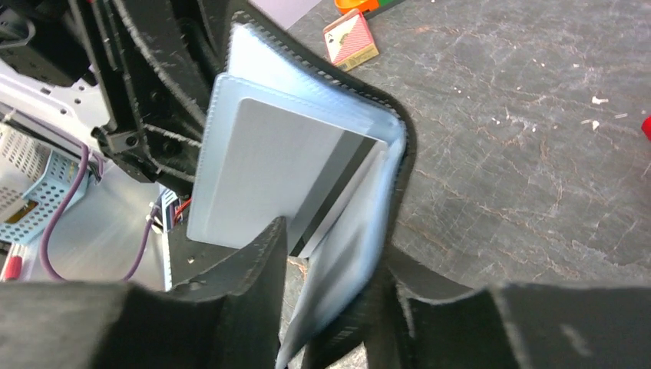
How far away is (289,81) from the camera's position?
113mm

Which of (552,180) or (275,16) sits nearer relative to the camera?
(552,180)

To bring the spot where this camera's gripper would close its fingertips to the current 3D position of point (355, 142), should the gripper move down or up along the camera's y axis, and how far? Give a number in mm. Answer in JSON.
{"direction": "up", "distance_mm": 31}

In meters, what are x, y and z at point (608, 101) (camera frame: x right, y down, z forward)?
(0.235, -0.070, 0.272)

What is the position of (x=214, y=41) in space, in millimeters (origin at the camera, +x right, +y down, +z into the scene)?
(-52, -68, 156)

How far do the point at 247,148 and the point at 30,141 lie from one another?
0.80 m

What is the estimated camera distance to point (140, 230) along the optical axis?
0.53 meters

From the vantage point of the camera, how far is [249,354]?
0.07m

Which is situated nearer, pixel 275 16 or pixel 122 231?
pixel 122 231

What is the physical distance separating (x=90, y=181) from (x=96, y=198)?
0.08 meters

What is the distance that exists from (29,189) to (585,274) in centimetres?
84.8

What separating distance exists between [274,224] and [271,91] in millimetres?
51

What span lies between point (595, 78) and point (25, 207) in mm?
913

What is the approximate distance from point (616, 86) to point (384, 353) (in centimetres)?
32.6

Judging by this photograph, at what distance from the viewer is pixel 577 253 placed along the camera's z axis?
0.755ft

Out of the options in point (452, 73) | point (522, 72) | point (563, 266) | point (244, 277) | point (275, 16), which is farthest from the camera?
point (275, 16)

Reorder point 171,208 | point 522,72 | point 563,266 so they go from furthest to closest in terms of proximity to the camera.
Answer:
1. point 171,208
2. point 522,72
3. point 563,266

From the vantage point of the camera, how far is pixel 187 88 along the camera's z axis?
14.6 cm

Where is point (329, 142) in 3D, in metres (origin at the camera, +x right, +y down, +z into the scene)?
(0.002, -0.015, 0.115)

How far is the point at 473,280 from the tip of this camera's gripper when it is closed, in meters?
0.17

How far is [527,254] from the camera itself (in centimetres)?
24.6

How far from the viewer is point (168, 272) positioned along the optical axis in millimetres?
433

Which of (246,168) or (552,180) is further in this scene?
(552,180)

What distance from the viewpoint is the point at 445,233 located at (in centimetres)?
28.4

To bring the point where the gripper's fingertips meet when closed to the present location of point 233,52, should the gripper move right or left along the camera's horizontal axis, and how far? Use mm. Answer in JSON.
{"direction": "left", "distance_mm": 32}

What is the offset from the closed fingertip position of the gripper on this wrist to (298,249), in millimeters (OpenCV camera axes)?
(-10, 13, 4)

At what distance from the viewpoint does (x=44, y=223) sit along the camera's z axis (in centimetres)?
69.4
